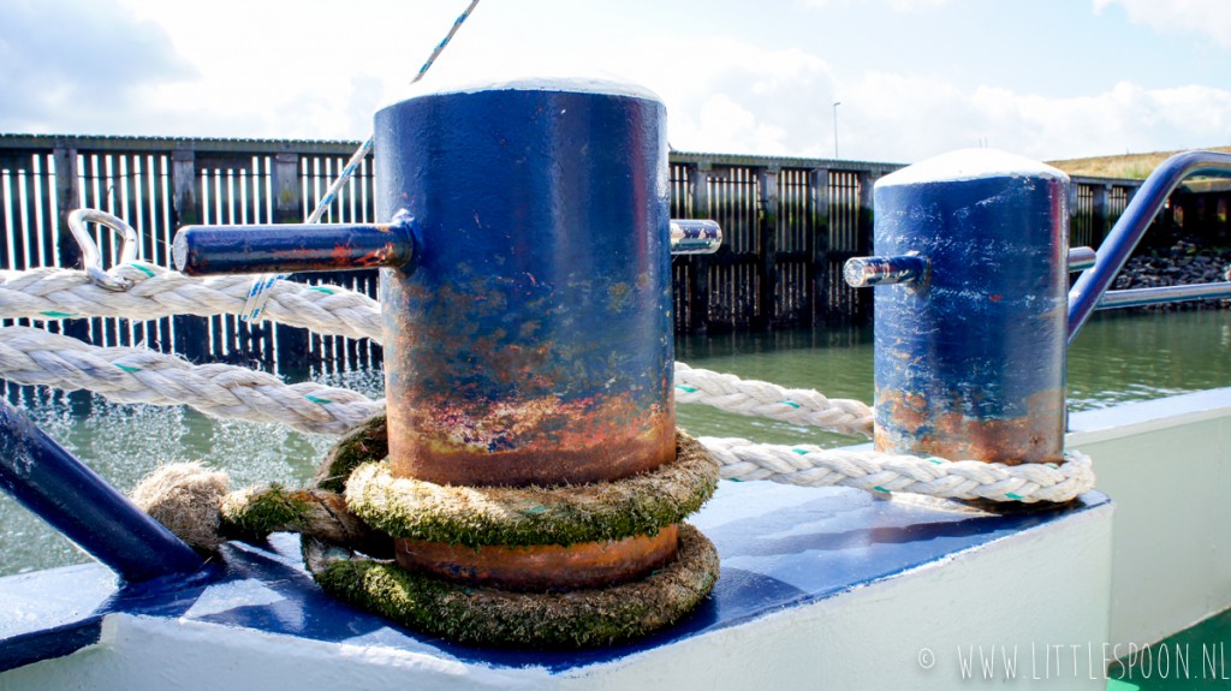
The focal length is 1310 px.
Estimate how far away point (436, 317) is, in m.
0.99
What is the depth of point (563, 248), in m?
0.98
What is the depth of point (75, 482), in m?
1.03
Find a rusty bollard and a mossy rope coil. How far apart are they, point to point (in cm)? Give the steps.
Rusty bollard: pixel (512, 304), depth ≈ 97.6 cm
Mossy rope coil: pixel (482, 529), depth ≈ 96.3 cm
Difference across the image ≈ 16.7 cm
Depth difference = 97.6 − 96.3 = 1.3 cm
Straight-line distance = √(difference across the image² + depth difference²) = √(16.7² + 1.3²) = 16.8 cm
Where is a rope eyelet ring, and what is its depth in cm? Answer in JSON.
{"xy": [93, 249], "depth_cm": 114.4}
